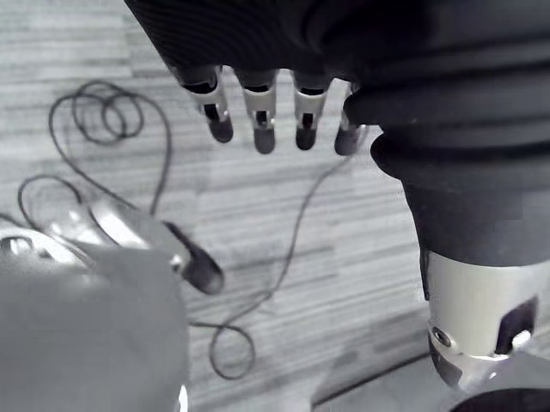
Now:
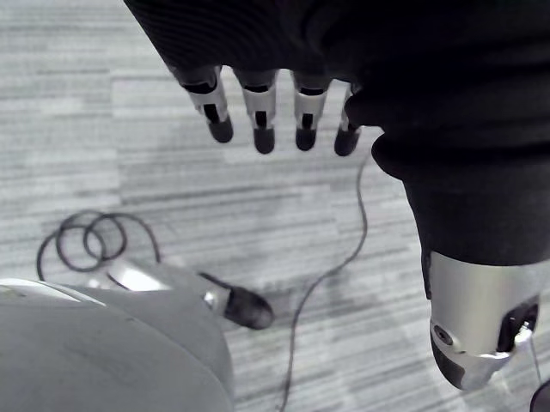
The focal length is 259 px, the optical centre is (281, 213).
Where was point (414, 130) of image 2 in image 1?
on the gripper
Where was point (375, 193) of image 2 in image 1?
hidden
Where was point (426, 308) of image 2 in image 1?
hidden
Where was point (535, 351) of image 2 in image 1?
hidden
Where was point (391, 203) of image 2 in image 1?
hidden
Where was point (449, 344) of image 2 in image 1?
on the gripper
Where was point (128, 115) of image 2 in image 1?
out of view
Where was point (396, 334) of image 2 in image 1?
[387, 220]
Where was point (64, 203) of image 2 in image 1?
[73, 70]
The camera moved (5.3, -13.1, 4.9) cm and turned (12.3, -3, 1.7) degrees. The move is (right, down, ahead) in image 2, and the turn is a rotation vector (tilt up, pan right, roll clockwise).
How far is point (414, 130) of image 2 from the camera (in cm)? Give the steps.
Same point in image 1: it moves with the camera, so can't triangulate
Depth by eye ~ 5.7 cm
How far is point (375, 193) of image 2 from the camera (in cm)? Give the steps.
Same point in image 1: hidden, so can't triangulate
Depth by eye ~ 69.1 cm
